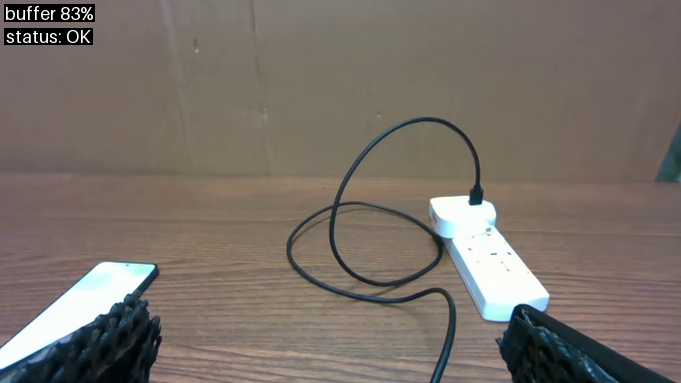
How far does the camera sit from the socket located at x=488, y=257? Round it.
0.37 m
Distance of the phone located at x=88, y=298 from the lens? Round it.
0.35 m
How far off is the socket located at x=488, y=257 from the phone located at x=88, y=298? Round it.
0.41 m
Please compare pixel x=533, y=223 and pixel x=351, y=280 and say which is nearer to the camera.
pixel x=351, y=280
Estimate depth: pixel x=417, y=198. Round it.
0.56 m
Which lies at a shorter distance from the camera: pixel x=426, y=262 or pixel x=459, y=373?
pixel x=459, y=373
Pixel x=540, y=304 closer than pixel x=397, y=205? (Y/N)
Y
